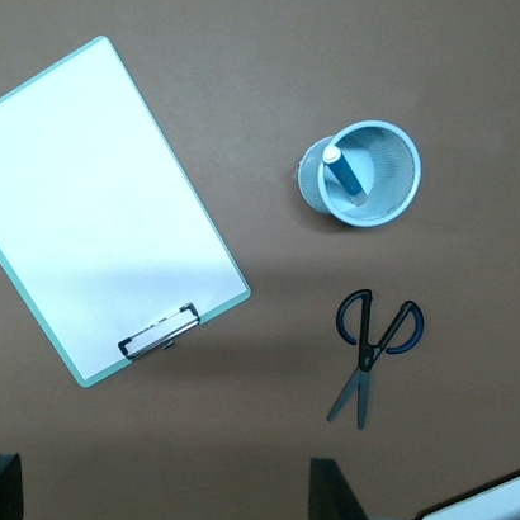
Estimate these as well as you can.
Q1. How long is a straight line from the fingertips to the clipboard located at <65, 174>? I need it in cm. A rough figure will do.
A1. 42 cm

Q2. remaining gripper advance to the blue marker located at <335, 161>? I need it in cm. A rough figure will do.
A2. 26 cm

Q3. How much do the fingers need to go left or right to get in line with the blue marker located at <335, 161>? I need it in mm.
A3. Right 124 mm

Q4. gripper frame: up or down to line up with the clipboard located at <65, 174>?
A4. Up

